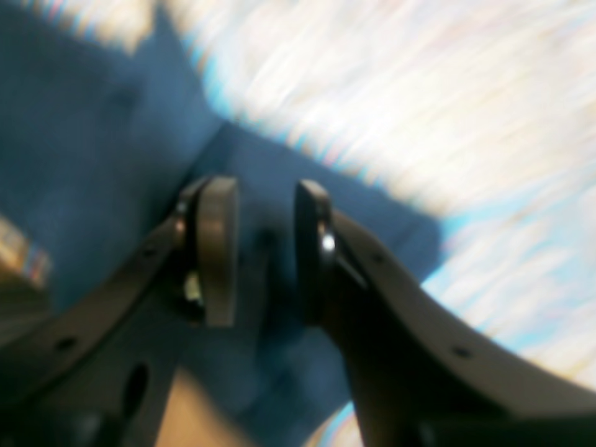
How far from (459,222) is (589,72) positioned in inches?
4.78

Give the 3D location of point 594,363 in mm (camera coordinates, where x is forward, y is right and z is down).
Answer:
(223, 176, 84)

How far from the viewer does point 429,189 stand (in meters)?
0.230

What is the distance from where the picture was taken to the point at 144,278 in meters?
0.073

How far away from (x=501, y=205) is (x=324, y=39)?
0.520ft

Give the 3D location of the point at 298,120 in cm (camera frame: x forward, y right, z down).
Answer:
(23.3, -0.1, -7.0)

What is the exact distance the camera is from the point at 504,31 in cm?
23.2

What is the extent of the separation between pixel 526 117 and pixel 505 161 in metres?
0.030

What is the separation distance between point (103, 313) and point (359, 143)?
7.88 inches

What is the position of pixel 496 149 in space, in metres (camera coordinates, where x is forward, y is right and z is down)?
(0.231, 0.124, -0.047)

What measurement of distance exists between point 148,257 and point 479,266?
210 millimetres

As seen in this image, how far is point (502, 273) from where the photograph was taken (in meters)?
0.227

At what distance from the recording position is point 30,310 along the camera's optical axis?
12.39 inches

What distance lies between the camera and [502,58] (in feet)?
0.761

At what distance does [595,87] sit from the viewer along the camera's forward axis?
230 mm

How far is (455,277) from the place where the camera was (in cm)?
22.7

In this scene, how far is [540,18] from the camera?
0.761ft

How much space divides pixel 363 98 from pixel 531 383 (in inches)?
8.31
